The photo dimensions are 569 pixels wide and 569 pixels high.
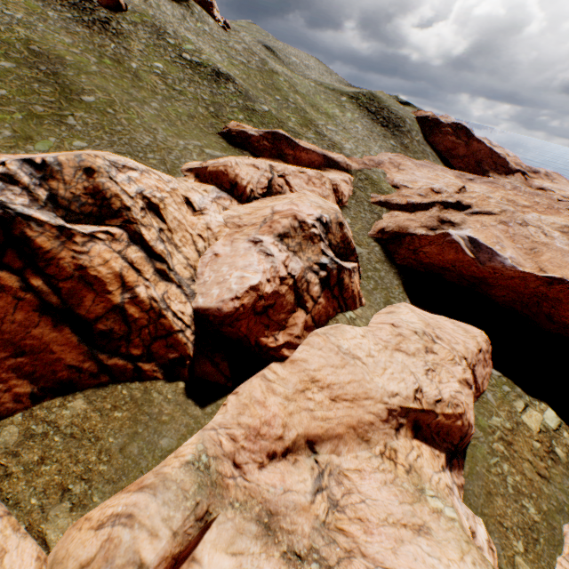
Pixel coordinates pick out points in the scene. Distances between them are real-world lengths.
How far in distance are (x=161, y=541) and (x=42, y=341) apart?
31.7ft

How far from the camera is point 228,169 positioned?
25.9 meters

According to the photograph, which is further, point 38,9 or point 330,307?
point 38,9

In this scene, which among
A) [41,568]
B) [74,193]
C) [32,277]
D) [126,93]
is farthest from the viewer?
[126,93]

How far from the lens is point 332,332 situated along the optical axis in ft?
64.3

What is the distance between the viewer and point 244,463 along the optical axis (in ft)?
46.8

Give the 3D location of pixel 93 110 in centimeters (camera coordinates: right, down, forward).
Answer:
(-1783, -1625, 2659)

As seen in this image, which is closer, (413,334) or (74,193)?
(74,193)

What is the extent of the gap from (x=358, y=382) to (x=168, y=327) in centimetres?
1168

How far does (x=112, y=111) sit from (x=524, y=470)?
45.9m

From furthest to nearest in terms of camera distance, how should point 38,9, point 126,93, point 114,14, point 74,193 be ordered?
point 114,14 → point 38,9 → point 126,93 → point 74,193

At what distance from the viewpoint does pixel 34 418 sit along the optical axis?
12.6m

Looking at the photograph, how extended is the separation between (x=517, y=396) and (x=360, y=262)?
1811 cm

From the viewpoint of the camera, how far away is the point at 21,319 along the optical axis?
12.4m

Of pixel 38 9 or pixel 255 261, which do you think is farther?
pixel 38 9

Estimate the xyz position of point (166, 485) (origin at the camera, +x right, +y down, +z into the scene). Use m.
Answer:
(-4.87, 8.32, 11.76)

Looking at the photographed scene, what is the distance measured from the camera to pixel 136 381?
586 inches

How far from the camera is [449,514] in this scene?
13.5 meters

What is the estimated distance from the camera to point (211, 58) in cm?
4266

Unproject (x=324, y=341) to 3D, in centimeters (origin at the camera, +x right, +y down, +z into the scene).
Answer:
(268, 380, 1888)

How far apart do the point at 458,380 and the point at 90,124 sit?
3646 cm

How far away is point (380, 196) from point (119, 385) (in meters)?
35.8

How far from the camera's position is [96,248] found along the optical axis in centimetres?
1391
